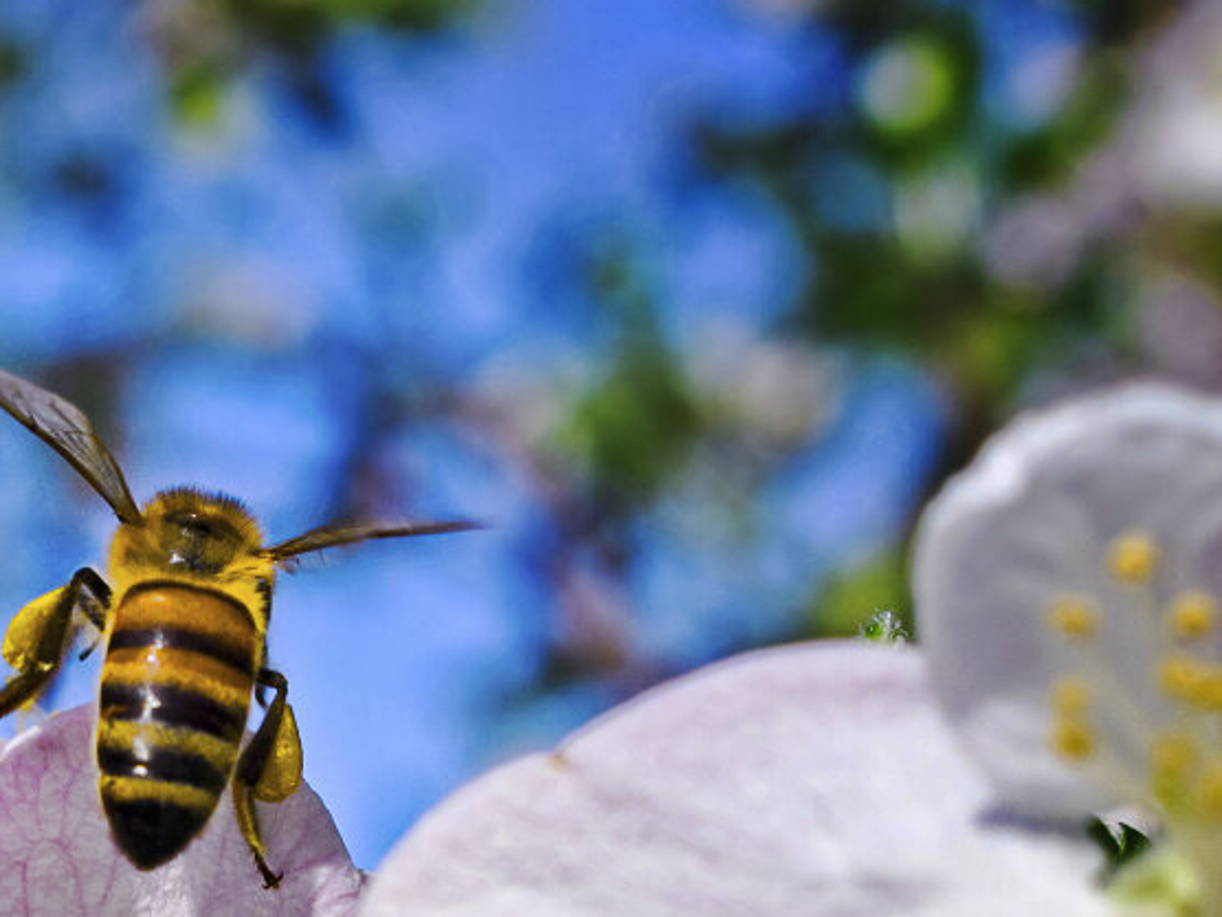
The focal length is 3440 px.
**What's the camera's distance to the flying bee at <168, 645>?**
109 millimeters.

